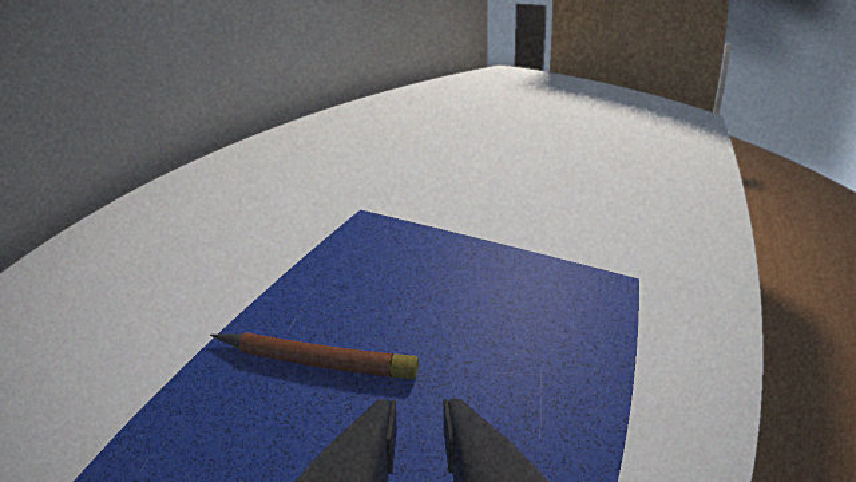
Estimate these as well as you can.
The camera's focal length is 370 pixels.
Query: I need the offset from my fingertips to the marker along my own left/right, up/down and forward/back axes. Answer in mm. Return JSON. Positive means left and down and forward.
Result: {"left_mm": 51, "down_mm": -2, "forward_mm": 58}
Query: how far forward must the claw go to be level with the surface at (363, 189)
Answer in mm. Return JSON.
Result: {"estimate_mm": 246}
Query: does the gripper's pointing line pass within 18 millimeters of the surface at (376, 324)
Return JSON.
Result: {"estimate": false}
